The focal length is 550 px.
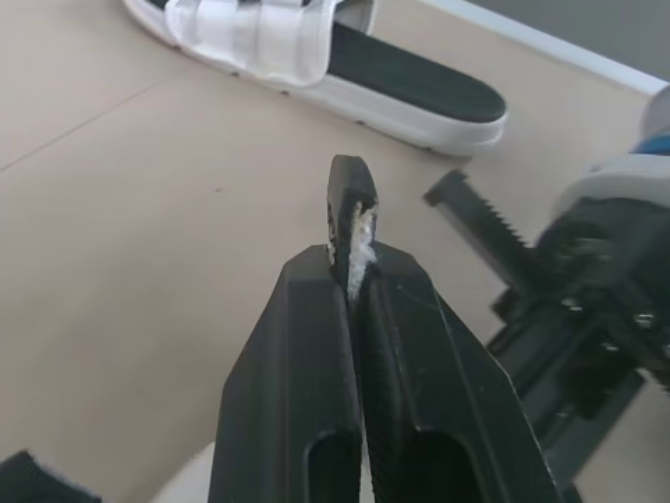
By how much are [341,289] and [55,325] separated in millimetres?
147

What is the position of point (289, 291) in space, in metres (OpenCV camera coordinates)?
(-0.006, 0.005, 0.072)

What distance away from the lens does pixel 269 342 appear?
6.7 centimetres

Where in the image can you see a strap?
(252, 25)

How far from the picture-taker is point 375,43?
14.19 inches

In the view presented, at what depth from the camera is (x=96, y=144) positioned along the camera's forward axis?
26.7 cm

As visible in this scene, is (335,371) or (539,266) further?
(539,266)

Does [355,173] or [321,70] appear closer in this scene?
[355,173]

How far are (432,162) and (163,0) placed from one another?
0.192 metres

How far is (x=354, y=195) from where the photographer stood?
0.256 ft

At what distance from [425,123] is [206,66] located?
144 mm

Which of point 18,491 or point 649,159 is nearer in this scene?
point 18,491

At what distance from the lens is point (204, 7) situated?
0.313m

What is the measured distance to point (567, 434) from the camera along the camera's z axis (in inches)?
5.48

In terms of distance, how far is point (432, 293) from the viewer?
74 mm

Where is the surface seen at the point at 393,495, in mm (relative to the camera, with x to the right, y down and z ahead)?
(7, 27, 63)

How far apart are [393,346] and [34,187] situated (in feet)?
0.724

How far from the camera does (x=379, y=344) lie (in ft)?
0.221
